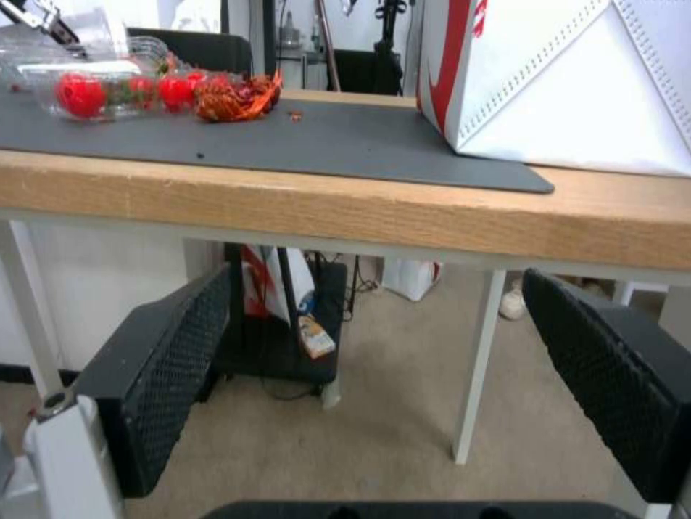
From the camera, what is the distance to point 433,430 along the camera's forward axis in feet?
3.729

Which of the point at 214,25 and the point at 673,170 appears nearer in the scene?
the point at 673,170

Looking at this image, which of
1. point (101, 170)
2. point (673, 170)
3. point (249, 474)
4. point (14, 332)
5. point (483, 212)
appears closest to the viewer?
point (483, 212)

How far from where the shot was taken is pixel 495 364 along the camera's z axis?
54.84 inches

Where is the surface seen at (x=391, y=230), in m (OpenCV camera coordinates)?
(0.027, -0.013, 0.204)

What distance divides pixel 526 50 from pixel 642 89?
86 millimetres

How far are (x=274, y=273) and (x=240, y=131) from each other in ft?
3.145

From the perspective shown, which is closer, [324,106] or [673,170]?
[673,170]

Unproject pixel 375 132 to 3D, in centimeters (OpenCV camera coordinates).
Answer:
(3.2, -9.7, 35.7)

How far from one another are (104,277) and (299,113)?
87.7 cm

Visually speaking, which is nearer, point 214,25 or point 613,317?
point 613,317

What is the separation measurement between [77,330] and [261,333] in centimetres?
56.6

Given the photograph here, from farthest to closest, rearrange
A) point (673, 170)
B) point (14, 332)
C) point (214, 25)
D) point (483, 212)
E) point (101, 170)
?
1. point (14, 332)
2. point (214, 25)
3. point (673, 170)
4. point (101, 170)
5. point (483, 212)

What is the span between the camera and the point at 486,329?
92.1cm

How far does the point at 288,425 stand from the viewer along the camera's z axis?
1.113 m

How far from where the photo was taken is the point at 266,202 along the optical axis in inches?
8.25

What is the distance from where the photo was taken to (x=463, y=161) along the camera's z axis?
0.270 metres

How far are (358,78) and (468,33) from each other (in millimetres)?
2501

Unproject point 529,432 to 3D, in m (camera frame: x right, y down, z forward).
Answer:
(0.611, 0.430, 1.151)

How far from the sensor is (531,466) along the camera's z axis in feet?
3.462

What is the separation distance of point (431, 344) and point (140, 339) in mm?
1460

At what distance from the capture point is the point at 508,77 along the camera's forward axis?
26.2 centimetres

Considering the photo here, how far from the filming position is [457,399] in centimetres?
124.4
